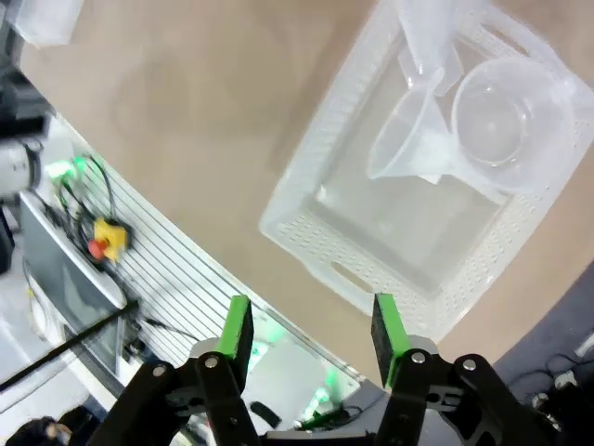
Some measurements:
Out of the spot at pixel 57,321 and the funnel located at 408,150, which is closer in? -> the funnel located at 408,150
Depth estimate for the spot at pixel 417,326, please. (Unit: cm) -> about 32.8 cm
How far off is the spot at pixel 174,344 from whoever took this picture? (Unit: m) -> about 0.800 m
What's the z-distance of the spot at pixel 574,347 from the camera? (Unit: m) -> about 1.019 m
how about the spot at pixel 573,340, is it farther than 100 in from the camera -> no
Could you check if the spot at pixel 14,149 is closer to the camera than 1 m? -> yes
